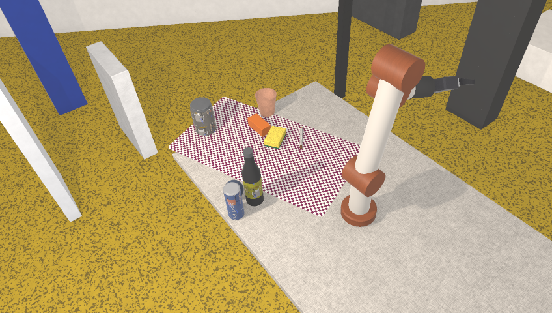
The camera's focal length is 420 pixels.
camera depth of the spot at <38, 281>: 2.19 meters.
the cup at <266, 105> depth: 1.66 meters.
the sponge at <275, 137> distance from lens: 1.57 meters.
viewer distance to the jar at <203, 116>: 1.57 meters.
nearer the camera, the spot at <524, 192> or the spot at <285, 134>: The spot at <285, 134>.
